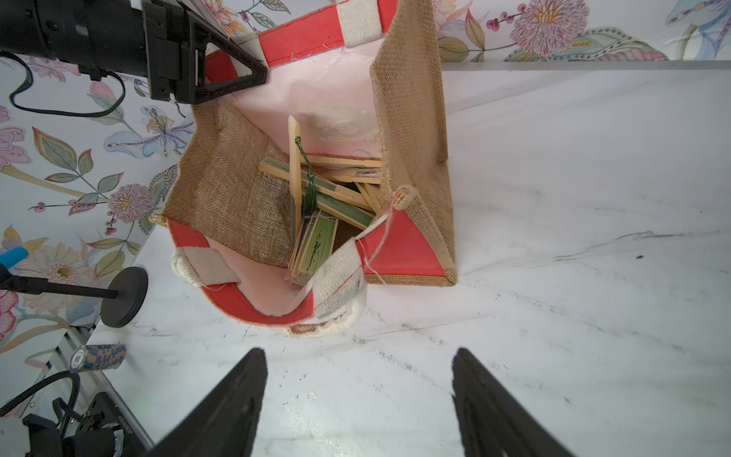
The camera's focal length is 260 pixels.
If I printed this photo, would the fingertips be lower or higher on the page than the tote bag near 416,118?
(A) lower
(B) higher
(A)

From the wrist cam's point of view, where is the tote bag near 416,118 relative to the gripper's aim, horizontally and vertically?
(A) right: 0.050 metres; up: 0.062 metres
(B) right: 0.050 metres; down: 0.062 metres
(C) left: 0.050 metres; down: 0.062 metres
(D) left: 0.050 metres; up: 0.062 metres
(A)

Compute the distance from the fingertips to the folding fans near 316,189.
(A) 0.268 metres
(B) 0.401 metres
(A)

